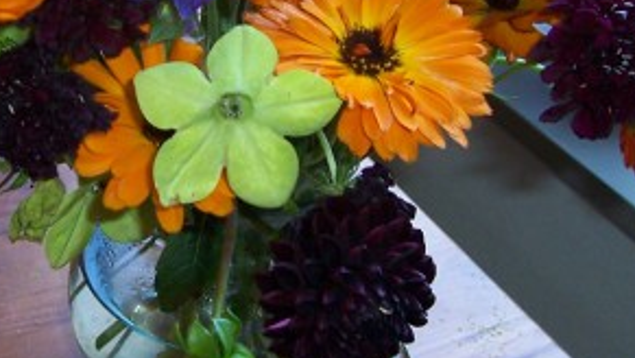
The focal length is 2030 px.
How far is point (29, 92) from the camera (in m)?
0.584
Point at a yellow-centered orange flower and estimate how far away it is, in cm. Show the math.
Position in the image: (387, 57)
Endpoints: (273, 3), (485, 114)
Size in the image = √((485 − 273)² + (114 − 3)²) = 239 px
Real size ≈ 7.1 cm
Distance from the camera = focal length × real size / size in the image = 2030 × 7.1 / 239 = 60.3 cm
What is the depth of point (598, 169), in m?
1.178
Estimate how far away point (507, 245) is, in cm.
128.9
